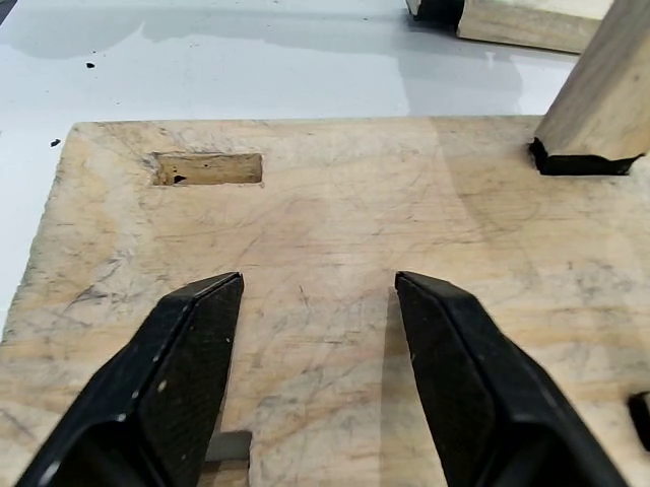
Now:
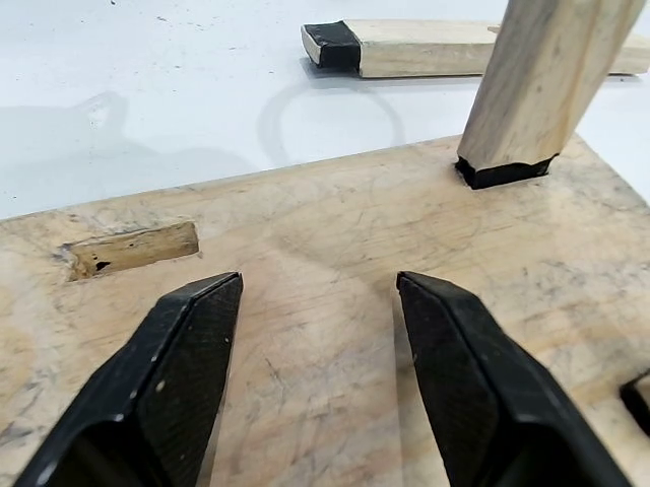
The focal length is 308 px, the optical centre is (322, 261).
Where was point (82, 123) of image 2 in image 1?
[182, 45]
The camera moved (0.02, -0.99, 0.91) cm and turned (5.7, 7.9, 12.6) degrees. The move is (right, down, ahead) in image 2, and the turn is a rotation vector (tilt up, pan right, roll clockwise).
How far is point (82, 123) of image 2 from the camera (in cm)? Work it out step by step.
Match in image 1: (182, 45)
Lens distortion: small
Without the rotation = (182, 45) rotated by (-5.7, -7.9, -12.6) degrees = (95, 112)
Shift in x = 95 − 82 = 13 px
Pixels from centre = 95 − 322 = -227 px
Depth = (focal length × move right − pixels from centre × move ahead) / shift = (308 × 0.02 − (-227) × 0.91) / 13 = (6.16 − (-206.57)) / 13 = 212.73 / 13 = 16.4 cm
